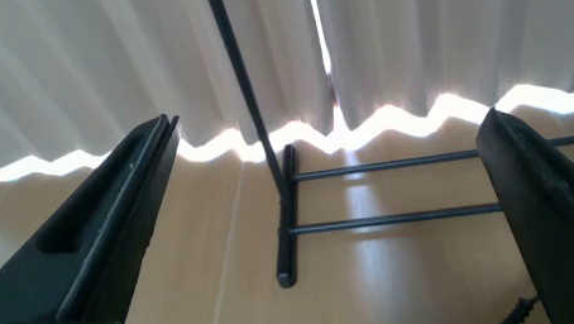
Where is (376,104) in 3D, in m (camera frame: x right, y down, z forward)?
(0.251, -0.161, 1.155)

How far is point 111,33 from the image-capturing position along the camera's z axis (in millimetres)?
1072

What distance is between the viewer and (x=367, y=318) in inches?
33.55

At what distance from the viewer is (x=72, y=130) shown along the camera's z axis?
130.6 cm

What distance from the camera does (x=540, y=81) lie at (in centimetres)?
106.4

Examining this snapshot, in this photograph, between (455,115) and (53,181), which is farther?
(53,181)

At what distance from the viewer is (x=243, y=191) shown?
116.3cm

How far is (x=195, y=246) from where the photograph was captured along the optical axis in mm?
1087

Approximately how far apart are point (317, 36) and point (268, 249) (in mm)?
534

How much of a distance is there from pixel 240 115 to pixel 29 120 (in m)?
0.666

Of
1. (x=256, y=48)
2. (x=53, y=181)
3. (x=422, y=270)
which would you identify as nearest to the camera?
(x=422, y=270)

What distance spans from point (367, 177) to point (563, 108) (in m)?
0.547

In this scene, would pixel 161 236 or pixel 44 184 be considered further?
pixel 44 184

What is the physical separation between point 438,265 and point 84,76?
1017mm

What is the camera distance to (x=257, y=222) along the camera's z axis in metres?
1.085

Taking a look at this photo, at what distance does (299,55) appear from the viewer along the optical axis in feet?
3.415

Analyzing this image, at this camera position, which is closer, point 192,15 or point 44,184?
point 192,15

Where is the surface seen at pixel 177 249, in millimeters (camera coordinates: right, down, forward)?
(-282, 228, 1097)

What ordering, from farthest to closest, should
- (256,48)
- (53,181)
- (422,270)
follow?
1. (53,181)
2. (256,48)
3. (422,270)

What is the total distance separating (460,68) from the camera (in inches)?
41.77

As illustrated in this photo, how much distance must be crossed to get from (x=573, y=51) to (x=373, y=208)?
619 mm

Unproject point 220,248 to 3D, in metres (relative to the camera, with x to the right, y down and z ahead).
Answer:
(-0.166, 0.219, 1.063)

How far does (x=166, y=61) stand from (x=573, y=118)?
106.3 cm
